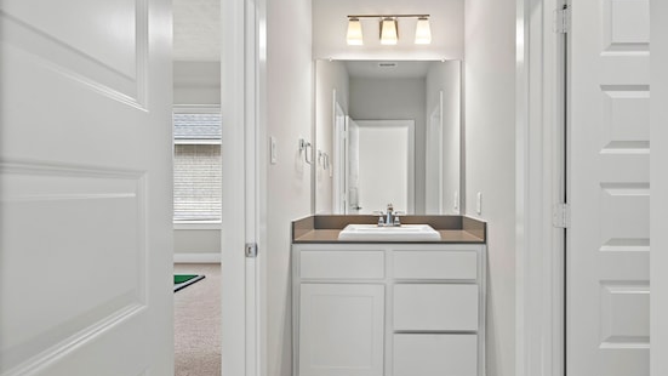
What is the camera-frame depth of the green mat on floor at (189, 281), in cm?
574.6
